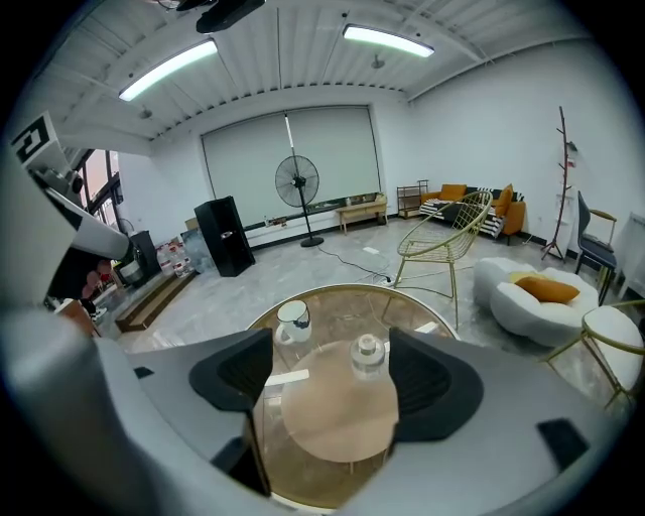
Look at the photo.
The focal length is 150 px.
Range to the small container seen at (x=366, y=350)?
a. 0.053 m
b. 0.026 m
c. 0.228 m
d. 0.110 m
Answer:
c. 0.228 m
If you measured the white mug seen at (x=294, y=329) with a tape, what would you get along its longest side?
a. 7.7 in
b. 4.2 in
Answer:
b. 4.2 in
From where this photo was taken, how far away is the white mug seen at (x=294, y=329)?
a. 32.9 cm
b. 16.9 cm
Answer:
a. 32.9 cm
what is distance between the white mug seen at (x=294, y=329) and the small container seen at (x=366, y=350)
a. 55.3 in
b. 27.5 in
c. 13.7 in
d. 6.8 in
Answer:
d. 6.8 in
